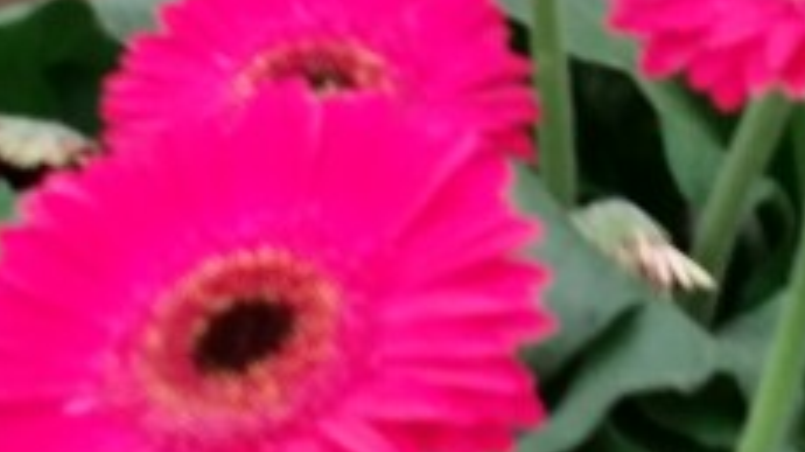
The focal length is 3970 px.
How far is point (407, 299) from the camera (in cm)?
59.6
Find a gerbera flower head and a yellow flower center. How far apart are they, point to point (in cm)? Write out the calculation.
Gerbera flower head: at (239, 352), depth ≈ 59.1 cm
Yellow flower center: at (239, 345), depth ≈ 59.2 cm
Gap across the image ≈ 0.1 cm
Depth gap = 59.2 - 59.1 = 0.1 cm
Total distance = sqrt(gap across the image^2 + depth gap^2) = sqrt(0.1^2 + 0.1^2) = 0.1 cm
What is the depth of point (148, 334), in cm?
59.8
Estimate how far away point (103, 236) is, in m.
0.612
